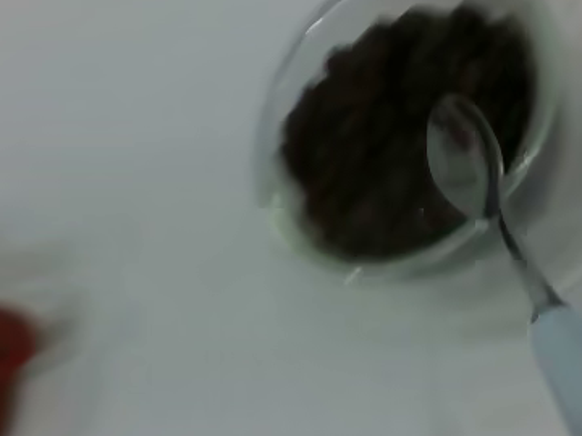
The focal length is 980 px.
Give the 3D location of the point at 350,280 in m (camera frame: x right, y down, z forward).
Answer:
(0.020, 0.021, 0.338)

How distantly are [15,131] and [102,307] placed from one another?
0.376 feet

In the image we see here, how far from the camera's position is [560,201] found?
30.5 centimetres

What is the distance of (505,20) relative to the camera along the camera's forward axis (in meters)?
0.272

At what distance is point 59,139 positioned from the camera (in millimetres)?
446

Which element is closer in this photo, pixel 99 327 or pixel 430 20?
pixel 430 20

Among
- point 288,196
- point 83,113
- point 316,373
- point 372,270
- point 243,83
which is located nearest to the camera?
point 372,270

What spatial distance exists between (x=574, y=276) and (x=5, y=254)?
0.259 metres

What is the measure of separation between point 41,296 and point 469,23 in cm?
23.1

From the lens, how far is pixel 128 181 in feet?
1.355

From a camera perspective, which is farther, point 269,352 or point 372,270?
point 269,352

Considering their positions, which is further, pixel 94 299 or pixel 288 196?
pixel 94 299

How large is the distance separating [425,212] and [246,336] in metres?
0.118

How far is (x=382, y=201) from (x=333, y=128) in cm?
2.9

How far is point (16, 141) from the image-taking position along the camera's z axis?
463 mm

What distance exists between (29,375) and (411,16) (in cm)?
23.0

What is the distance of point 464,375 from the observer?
0.305 meters

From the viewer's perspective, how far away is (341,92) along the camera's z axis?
0.935ft

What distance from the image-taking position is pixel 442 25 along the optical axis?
278 mm

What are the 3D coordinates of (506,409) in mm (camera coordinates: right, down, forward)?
(65, 58, 295)

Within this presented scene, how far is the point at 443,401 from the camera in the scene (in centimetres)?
30.6

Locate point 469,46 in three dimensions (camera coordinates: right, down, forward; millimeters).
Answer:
(48, -46, 272)

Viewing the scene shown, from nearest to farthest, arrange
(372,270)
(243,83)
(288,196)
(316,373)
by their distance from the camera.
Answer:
(372,270), (288,196), (316,373), (243,83)
